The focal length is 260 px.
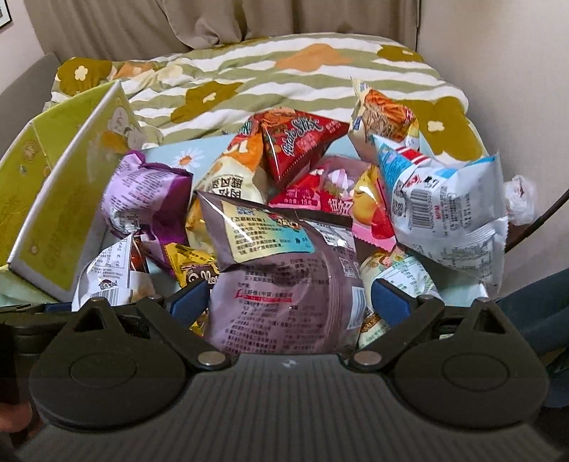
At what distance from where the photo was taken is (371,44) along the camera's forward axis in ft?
2.95

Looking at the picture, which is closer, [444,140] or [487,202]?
[487,202]

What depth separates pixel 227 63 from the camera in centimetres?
91.6

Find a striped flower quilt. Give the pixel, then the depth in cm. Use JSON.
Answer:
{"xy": [284, 71], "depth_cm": 79.8}

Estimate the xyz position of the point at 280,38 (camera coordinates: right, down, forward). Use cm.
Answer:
(-3.3, -79.0, 97.3)

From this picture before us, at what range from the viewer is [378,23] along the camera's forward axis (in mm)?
1042

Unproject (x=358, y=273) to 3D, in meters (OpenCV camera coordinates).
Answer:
(0.040, 0.032, 0.146)

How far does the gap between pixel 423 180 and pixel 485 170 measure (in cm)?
4.8

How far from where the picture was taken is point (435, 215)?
144 millimetres

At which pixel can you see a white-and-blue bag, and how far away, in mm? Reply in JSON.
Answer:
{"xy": [444, 213], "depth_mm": 138}

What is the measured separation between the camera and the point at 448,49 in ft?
2.67

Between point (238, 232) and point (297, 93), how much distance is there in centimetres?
72.2

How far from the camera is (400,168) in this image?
17.2 centimetres

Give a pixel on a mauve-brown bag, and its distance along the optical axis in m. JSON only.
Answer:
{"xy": [284, 284], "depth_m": 0.122}

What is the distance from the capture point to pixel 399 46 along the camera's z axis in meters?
0.92

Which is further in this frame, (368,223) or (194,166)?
(194,166)

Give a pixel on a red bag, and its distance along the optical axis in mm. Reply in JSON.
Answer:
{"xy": [298, 141], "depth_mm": 245}

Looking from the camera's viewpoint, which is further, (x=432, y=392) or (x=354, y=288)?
(x=354, y=288)

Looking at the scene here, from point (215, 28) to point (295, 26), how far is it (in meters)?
0.42

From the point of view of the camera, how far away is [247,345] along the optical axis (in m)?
0.11

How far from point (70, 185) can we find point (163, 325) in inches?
9.83
